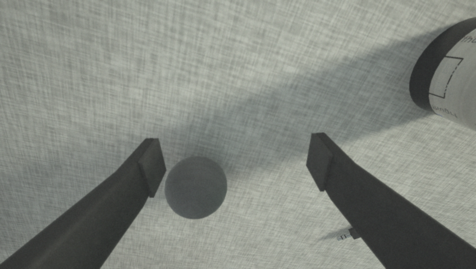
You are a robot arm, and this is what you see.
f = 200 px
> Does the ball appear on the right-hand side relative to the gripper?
nope
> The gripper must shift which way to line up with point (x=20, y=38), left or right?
I'm going with left.
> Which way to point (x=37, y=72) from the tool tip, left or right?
It's left for point (x=37, y=72).
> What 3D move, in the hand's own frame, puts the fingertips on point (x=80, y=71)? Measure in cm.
9.4 centimeters to the left, 4.3 centimeters up and 2.7 centimeters forward from the fingertips.
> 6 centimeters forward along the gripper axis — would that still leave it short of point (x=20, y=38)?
nope
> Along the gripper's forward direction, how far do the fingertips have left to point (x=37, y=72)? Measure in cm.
Still 2.7 centimeters.
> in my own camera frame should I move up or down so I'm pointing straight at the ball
The gripper should go down.
